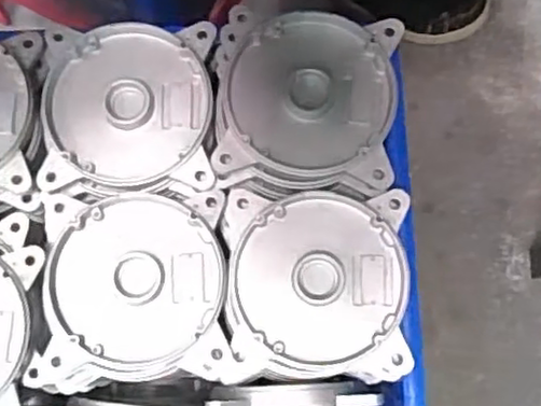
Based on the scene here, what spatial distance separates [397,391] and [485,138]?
470mm

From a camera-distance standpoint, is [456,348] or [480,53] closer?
[456,348]

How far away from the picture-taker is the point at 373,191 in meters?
0.598

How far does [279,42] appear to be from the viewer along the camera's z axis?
61.1 centimetres

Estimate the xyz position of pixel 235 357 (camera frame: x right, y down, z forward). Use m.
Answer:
(-0.028, 0.124, 0.566)

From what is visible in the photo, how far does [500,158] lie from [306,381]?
49.0cm

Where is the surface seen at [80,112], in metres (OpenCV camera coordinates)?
(-0.166, -0.079, 0.613)

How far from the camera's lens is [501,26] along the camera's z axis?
3.243 ft

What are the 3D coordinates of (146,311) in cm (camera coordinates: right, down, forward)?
(-10.1, 8.8, 56.8)

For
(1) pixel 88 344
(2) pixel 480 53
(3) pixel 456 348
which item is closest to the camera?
(1) pixel 88 344

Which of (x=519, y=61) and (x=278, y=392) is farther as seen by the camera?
(x=519, y=61)

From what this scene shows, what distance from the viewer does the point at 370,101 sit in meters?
0.598

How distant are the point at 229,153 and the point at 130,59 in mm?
138

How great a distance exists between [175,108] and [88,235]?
0.428ft

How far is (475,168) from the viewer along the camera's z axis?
0.942 metres

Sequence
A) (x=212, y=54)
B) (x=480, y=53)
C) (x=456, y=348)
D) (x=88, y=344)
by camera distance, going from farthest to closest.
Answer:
(x=480, y=53) > (x=456, y=348) > (x=212, y=54) > (x=88, y=344)

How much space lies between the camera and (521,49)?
3.243 feet

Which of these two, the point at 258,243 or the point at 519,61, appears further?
the point at 519,61

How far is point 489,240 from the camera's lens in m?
0.918

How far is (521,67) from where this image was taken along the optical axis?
3.233ft

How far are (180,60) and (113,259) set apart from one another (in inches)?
7.59

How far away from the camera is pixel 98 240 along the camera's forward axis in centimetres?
58.3

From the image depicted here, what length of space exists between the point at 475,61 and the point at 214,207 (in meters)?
0.543
